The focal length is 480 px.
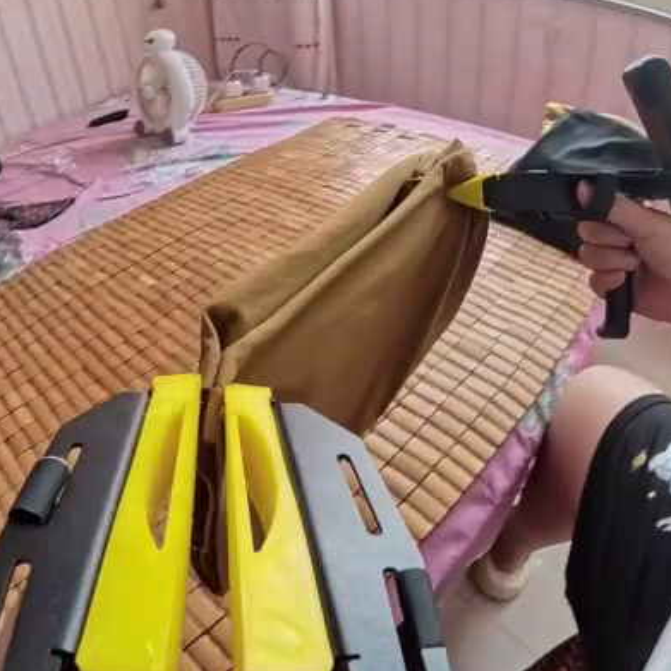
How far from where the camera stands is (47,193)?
114.4 centimetres

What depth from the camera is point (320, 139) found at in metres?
1.261

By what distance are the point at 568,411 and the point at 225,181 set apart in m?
0.877

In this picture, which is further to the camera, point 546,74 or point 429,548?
point 546,74

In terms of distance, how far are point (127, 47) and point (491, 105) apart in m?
1.616

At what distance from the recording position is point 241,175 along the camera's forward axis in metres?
1.110

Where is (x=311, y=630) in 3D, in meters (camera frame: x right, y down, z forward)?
(-0.002, 0.044, 0.065)

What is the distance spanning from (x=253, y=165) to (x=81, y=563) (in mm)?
1192

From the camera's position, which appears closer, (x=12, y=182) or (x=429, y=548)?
(x=429, y=548)

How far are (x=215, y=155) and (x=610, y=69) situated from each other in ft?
4.406

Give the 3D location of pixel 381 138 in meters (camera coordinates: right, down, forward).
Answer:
(0.139, -0.525, 1.257)

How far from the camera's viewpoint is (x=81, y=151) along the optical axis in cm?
136.6

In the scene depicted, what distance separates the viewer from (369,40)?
190.5cm

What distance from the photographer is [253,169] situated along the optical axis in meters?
1.136

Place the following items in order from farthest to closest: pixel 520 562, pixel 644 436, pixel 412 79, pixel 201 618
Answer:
pixel 412 79
pixel 520 562
pixel 644 436
pixel 201 618

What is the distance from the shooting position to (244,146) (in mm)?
1266

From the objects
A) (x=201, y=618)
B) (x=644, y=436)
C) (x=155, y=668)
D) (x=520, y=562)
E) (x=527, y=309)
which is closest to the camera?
(x=155, y=668)

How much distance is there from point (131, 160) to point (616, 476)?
1346 mm

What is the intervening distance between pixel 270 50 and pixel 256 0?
0.844 feet

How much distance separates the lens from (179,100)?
126.4cm

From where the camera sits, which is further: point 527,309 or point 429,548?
point 527,309

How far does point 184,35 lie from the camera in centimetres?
210.5

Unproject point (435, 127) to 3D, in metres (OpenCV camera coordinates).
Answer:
(0.299, -0.582, 1.317)
